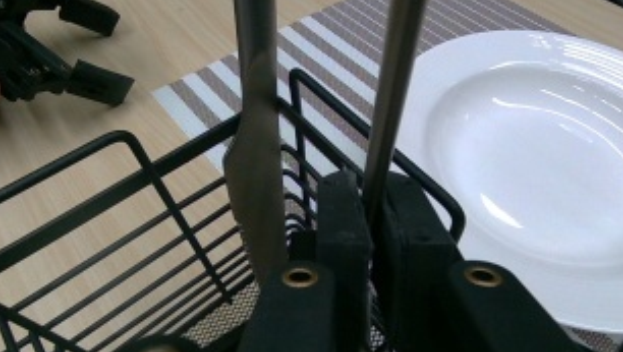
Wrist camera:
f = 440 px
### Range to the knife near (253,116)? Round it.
I'd estimate 0.13 m.

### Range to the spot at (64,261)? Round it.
I'd estimate 0.25 m.

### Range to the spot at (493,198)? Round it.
I'd estimate 0.26 m.

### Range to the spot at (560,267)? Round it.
I'd estimate 0.22 m.

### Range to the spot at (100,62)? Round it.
I'd estimate 0.36 m.

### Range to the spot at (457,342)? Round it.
I'd estimate 0.07 m.

